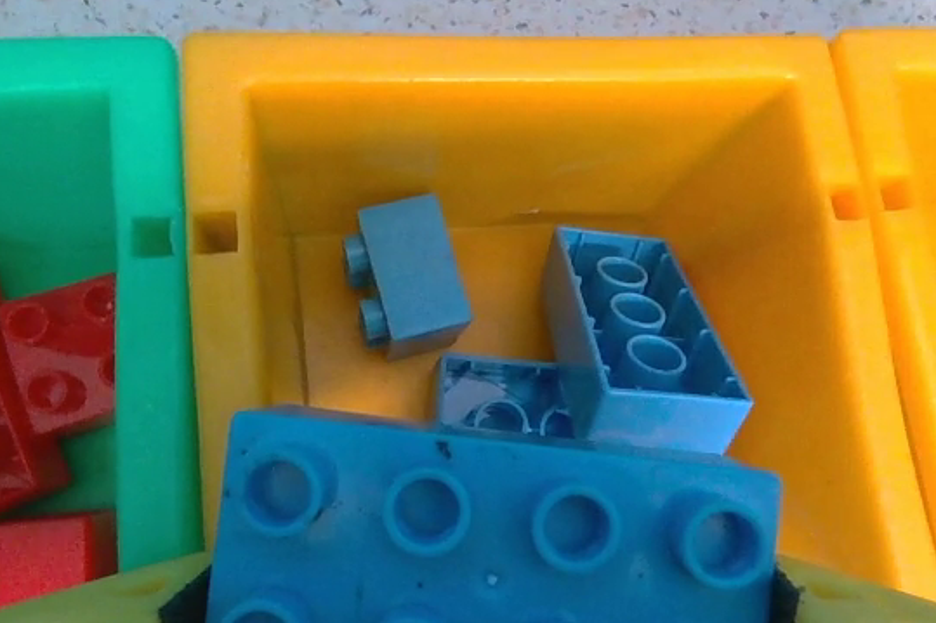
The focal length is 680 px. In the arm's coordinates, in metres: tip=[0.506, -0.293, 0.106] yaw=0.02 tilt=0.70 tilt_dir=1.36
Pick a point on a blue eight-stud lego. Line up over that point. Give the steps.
Blue eight-stud lego: at (488, 577)
Going straight down, the gripper lands at: (479, 589)
Error right in the image ≈ -0.003 m
Error up in the image ≈ 0.004 m
Image right, in the arm's axes = (cos(yaw), sin(yaw)) = (cos(0.02), sin(0.02)) = (1.000, 0.020)
Image up, in the arm's axes = (-sin(yaw), cos(yaw)) = (-0.020, 1.000)
Move = error right · image right + error up · image up = -0.003 · (1.000, 0.020) + 0.004 · (-0.020, 1.000) = (-0.003, 0.004) m
Target = tip + move = (0.506, -0.293) + (-0.003, 0.004) = (0.503, -0.289) m
Length of the move = √((-0.003)² + 0.004²) = 0.005 m
Already lined up (within 0.02 m)? 0.005 < 0.02, so yes
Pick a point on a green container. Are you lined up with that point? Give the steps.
Green container: at (89, 84)
Going straight down, the gripper lands at: (479, 589)
Error right in the image ≈ -0.061 m
Error up in the image ≈ 0.076 m
Image right, in the arm's axes = (cos(yaw), sin(yaw)) = (cos(0.02), sin(0.02)) = (1.000, 0.020)
Image up, in the arm's axes = (-sin(yaw), cos(yaw)) = (-0.020, 1.000)
Move = error right · image right + error up · image up = -0.061 · (1.000, 0.020) + 0.076 · (-0.020, 1.000) = (-0.063, 0.075) m
Target = tip + move = (0.506, -0.293) + (-0.063, 0.075) = (0.443, -0.218) m
Length of the move = √((-0.063)² + 0.075²) = 0.098 m
Lined up (within 0.02 m)? 0.098 ≥ 0.02, so no
